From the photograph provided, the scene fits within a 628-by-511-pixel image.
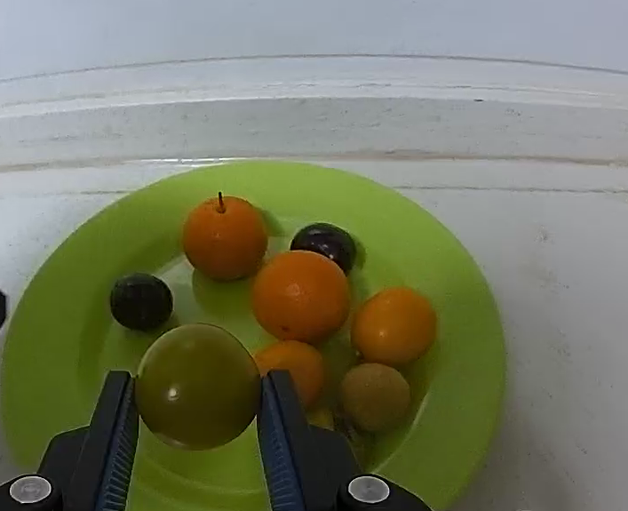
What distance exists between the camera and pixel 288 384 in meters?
0.11

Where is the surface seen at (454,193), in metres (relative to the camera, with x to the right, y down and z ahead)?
(0.083, -0.035, 0.311)

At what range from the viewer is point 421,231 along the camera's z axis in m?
0.26

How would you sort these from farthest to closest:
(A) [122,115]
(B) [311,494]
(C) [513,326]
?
1. (A) [122,115]
2. (C) [513,326]
3. (B) [311,494]

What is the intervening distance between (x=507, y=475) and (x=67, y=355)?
19.3cm

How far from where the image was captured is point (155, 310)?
0.23 meters

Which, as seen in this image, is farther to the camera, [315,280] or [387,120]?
[387,120]

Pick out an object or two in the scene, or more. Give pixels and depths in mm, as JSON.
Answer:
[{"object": "lime-green plate", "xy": [47, 384], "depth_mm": 206}, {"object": "green round fruit", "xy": [196, 384], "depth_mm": 106}, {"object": "small brown fruit", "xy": [377, 396], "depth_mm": 198}]

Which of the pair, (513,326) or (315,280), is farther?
(513,326)

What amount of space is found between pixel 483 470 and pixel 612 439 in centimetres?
6.5

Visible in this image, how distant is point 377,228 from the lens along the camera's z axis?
269mm

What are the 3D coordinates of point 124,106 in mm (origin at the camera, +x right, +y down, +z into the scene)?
(-110, -89, 303)

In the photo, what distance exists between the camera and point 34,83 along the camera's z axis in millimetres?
300

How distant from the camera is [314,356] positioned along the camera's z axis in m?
0.20

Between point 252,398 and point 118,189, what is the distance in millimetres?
236

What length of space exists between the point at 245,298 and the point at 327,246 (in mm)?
45

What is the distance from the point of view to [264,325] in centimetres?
22.5

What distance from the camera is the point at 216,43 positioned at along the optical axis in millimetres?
290
